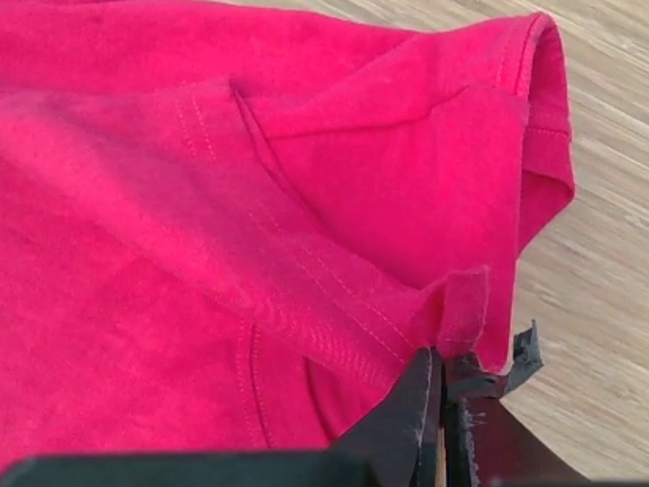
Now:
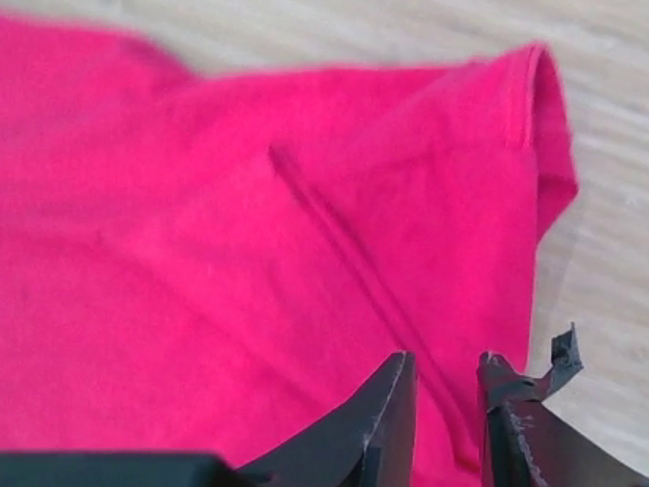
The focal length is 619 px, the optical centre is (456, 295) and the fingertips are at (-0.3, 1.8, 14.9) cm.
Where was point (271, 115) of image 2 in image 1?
[226, 52]
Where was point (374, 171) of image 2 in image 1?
[342, 127]
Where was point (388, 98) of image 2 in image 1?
[371, 56]
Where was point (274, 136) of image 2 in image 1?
[227, 76]
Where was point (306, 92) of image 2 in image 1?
[272, 32]
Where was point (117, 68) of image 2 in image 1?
out of view
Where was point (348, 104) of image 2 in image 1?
[323, 56]
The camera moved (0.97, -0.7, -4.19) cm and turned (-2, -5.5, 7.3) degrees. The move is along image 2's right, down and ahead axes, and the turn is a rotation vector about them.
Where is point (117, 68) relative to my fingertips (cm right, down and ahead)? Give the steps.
Same point in image 1: out of view, so can't triangulate
Depth ≈ 29.1 cm
Right of the camera ≈ -16.1 cm
Down from the camera ≈ -10.8 cm
From the fingertips = (right, down, depth) − fingertips = (-16.1, -10.8, 29.1) − (-0.3, 1.8, 14.9) = (-15.8, -12.6, 14.2) cm
Is that point where the fingertips would close? no
